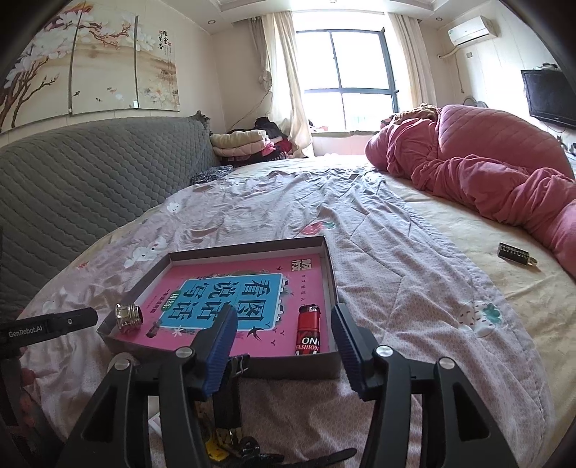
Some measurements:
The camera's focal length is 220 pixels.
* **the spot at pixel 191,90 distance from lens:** 1.701 meters
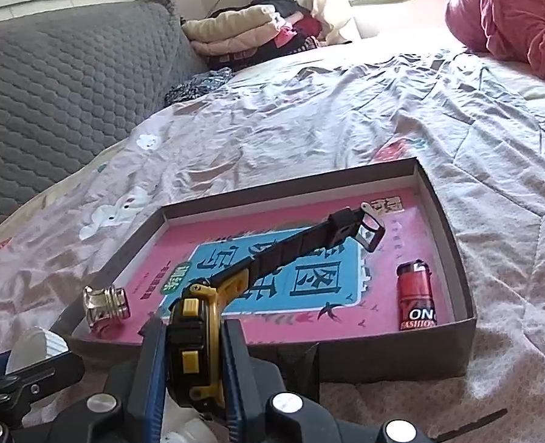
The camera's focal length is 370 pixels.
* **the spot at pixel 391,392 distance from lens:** 0.182 meters
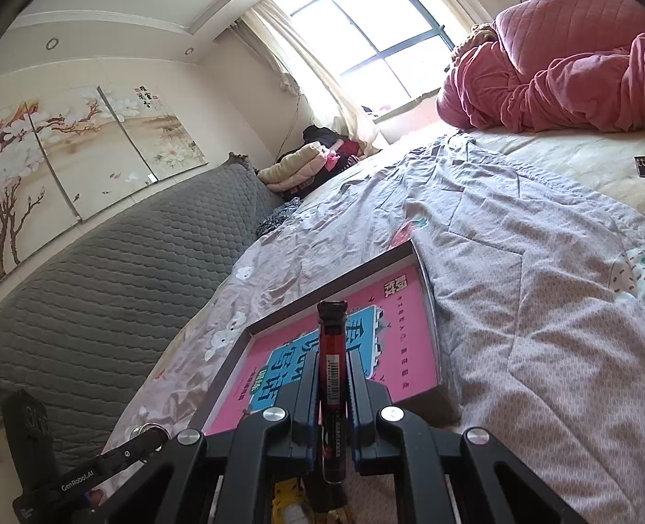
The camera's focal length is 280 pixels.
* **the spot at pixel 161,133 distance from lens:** 1.617 meters
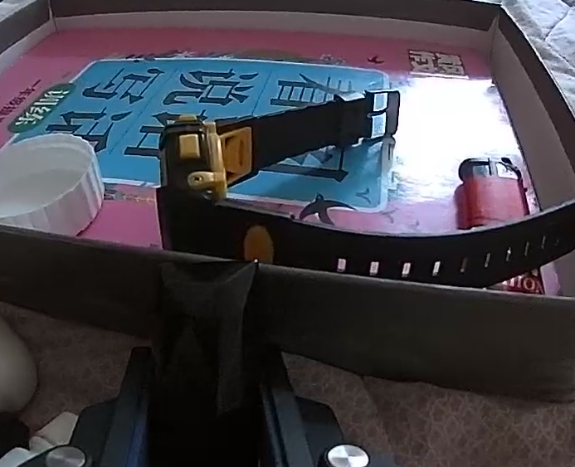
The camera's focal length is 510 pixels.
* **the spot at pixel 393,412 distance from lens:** 0.124 meters
